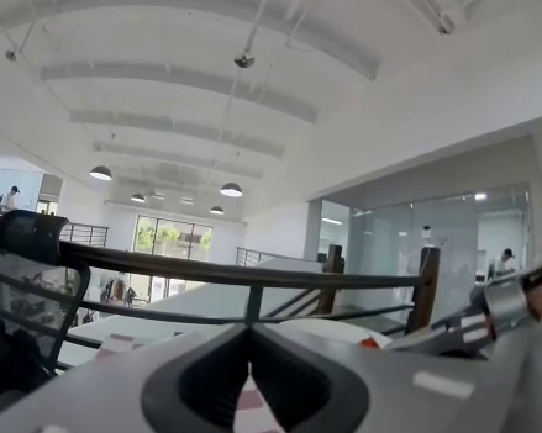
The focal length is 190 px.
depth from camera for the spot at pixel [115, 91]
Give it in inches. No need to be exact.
96 in.
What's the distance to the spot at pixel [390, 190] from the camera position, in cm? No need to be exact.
314 cm.
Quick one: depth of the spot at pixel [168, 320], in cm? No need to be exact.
58 cm.
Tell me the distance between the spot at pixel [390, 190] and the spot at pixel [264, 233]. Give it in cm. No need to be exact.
317 cm.
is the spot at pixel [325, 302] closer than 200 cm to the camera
Nope.
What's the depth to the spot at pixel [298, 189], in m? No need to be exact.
3.82 m.
